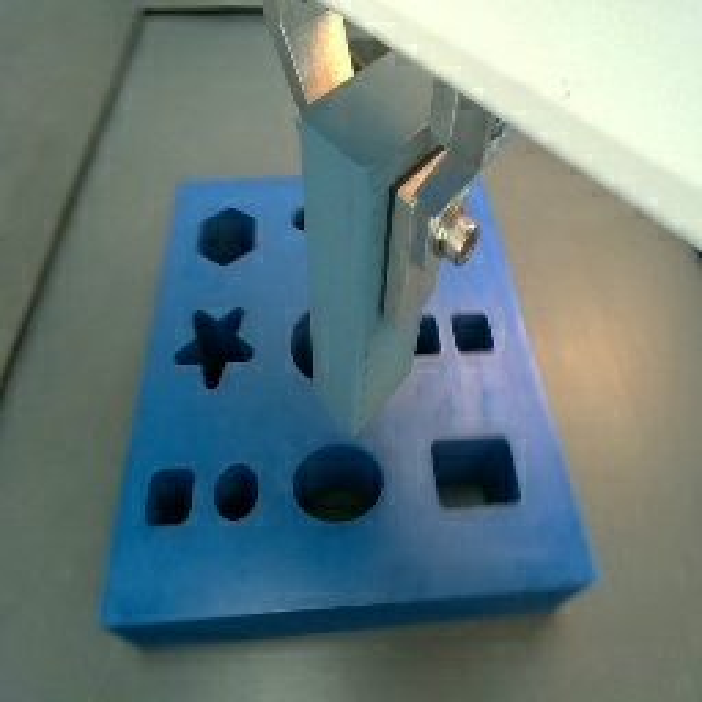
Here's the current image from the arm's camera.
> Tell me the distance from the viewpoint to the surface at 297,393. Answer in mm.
approx. 242 mm
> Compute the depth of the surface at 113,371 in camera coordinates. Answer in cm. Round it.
approx. 31 cm
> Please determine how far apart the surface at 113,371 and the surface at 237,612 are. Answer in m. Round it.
approx. 0.18 m
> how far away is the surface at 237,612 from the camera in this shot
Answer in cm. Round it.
approx. 19 cm
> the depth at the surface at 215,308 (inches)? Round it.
approx. 11 in
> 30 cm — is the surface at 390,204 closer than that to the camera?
yes
